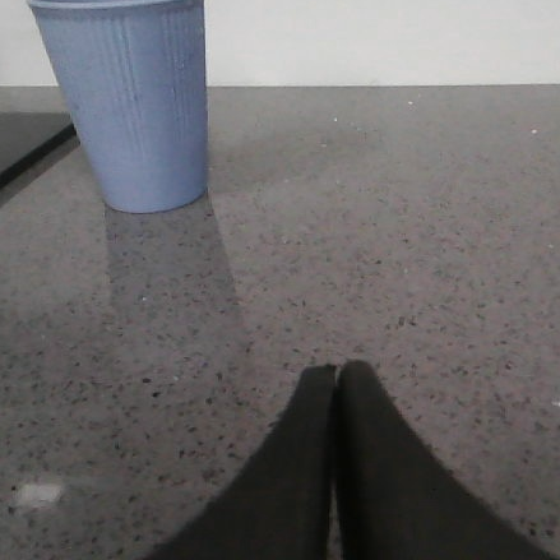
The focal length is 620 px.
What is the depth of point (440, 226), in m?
0.31
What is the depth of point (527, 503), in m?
0.17
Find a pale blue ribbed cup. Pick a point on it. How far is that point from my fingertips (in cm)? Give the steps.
Where the fingertips would meet: at (345, 410), depth ≈ 11.7 cm
Pale blue ribbed cup: at (125, 49), depth ≈ 27.6 cm
Ahead = object depth - fingertip depth = 27.6 - 11.7 = 15.9 cm
Right of the fingertips ≈ -9.6 cm
Down from the fingertips ≈ -11.6 cm
Total distance = √(ahead² + right² + down²) = √(15.9² + (-9.6)² + (-11.6)²) = 21.9 cm
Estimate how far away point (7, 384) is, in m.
0.22
